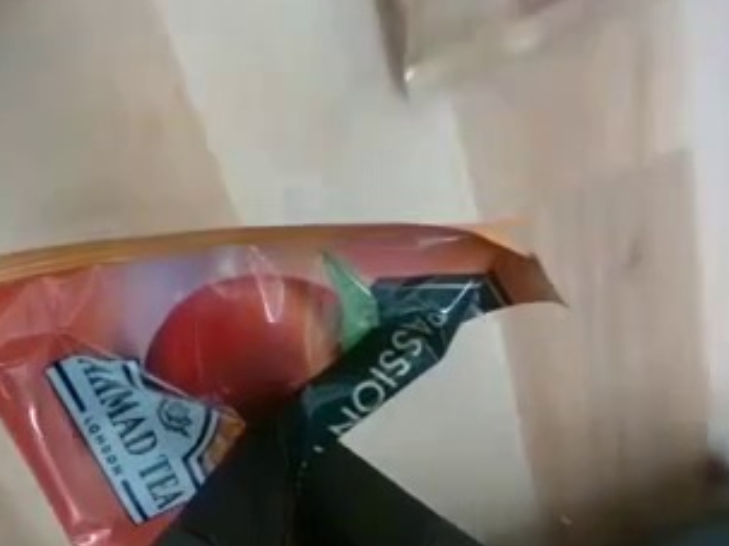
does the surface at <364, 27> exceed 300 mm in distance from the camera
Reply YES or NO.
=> NO.
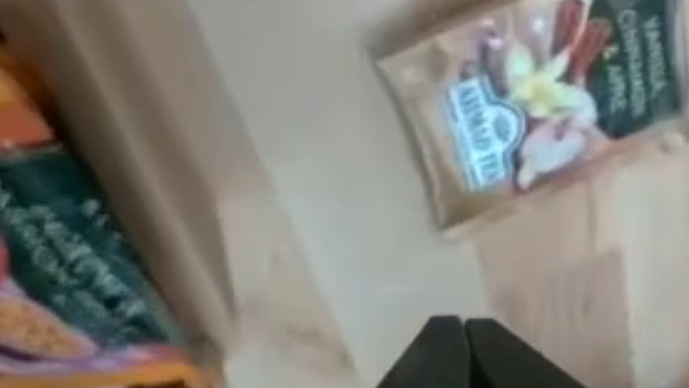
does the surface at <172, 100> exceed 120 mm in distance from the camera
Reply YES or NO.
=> YES.
